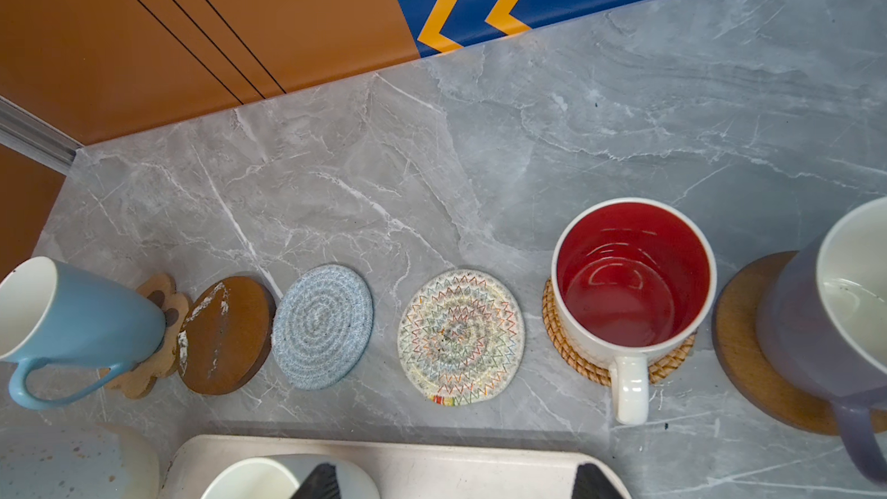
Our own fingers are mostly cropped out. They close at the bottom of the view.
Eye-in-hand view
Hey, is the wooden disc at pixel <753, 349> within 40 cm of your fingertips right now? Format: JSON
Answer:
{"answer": true}
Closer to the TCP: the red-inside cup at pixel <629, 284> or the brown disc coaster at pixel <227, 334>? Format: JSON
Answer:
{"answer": "red-inside cup"}
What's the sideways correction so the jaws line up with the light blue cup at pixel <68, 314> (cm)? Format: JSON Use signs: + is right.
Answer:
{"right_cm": -32.2}
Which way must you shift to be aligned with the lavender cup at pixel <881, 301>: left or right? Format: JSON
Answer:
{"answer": "right"}
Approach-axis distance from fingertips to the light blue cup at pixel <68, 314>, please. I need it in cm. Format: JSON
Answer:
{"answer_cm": 20.5}
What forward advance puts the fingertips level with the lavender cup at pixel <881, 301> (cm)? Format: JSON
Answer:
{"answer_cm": 12.8}
